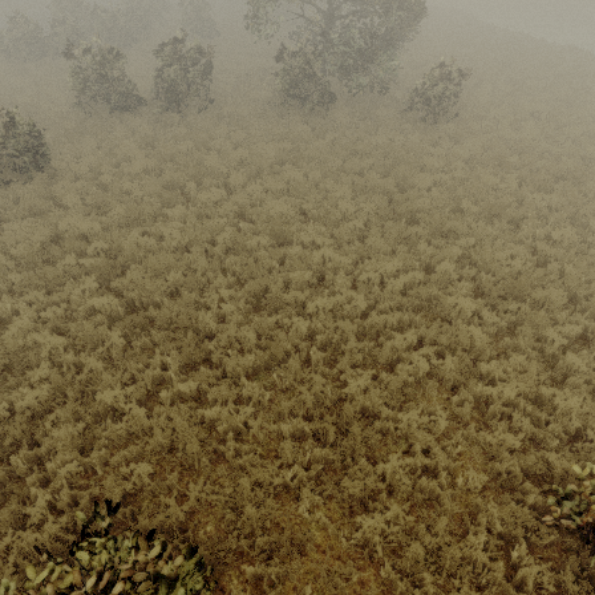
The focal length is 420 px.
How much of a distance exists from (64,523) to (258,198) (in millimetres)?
10169

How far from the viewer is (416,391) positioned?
25.2 feet

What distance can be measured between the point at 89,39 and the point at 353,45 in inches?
983

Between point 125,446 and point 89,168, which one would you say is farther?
point 89,168

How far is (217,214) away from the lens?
1283cm

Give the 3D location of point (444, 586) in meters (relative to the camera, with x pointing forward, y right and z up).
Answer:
(5.05, 1.91, -3.76)

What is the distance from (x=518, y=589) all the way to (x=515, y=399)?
3059mm

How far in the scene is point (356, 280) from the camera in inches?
406

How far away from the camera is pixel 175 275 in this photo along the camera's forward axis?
398 inches

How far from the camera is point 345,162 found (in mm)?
15034

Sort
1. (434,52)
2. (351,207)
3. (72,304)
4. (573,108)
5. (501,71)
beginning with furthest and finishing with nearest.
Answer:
(434,52) > (501,71) > (573,108) > (351,207) > (72,304)

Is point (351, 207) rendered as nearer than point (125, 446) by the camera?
No

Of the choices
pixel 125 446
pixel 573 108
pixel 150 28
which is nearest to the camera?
pixel 125 446

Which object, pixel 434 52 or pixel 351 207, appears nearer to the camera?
pixel 351 207

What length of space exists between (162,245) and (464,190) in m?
9.20

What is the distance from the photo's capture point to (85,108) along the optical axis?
1982 centimetres

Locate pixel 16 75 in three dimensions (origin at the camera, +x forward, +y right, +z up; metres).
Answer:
(26.00, -15.55, 12.16)

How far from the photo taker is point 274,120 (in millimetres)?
19849

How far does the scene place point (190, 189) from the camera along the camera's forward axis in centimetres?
1416

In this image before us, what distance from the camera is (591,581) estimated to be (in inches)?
194

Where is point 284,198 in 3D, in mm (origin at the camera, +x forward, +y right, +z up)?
(13129, -346, 2876)

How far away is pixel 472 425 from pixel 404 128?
15.3 meters

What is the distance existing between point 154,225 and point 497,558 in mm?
11253
